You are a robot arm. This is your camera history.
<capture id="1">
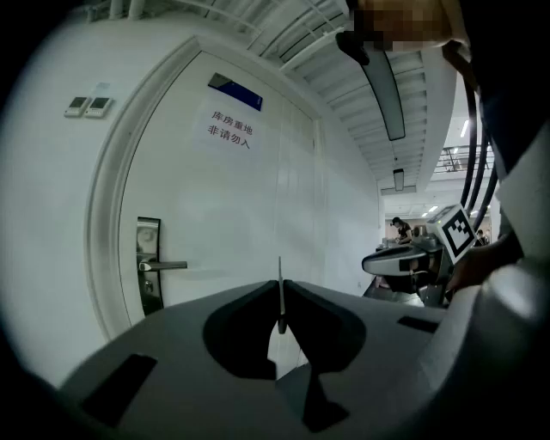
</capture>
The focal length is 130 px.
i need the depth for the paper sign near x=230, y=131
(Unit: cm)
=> 45.9
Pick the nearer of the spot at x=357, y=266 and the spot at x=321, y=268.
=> spot at x=321, y=268
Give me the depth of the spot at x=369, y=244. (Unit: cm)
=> 171.7
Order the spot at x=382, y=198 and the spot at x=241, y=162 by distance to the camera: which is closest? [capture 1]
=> spot at x=241, y=162
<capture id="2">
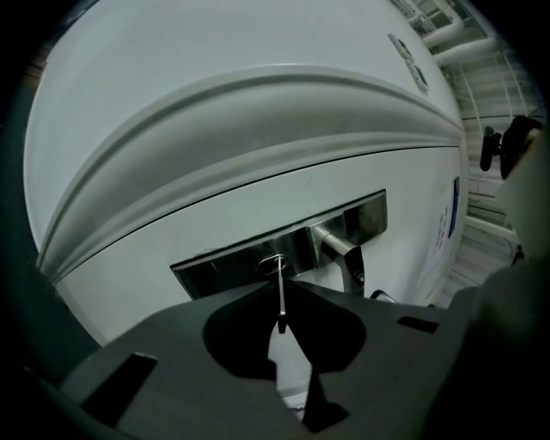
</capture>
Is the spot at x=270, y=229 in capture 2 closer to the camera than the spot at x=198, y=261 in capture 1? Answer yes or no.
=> Yes
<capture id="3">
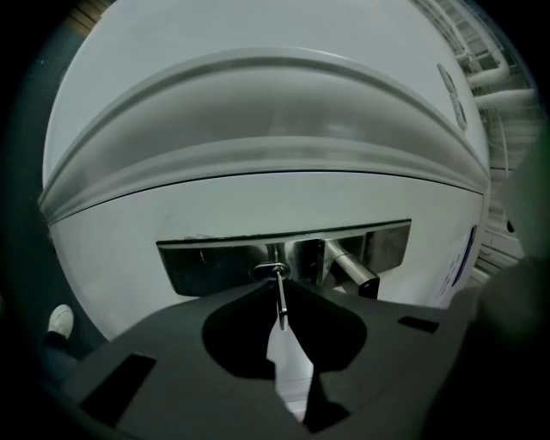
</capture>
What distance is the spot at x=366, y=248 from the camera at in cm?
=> 12.6
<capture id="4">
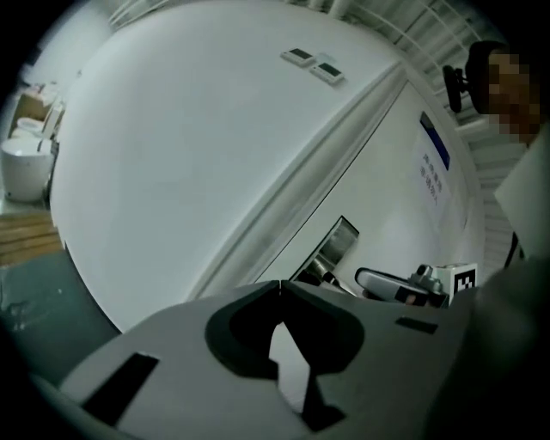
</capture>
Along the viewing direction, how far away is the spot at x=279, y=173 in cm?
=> 26.2
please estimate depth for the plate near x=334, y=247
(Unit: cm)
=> 28.7
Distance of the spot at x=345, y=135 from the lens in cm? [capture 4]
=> 26.0
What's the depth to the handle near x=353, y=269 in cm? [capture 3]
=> 10.0
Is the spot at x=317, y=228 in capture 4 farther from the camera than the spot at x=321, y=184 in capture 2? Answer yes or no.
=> Yes
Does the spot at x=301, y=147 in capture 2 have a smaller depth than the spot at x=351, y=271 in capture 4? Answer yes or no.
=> Yes
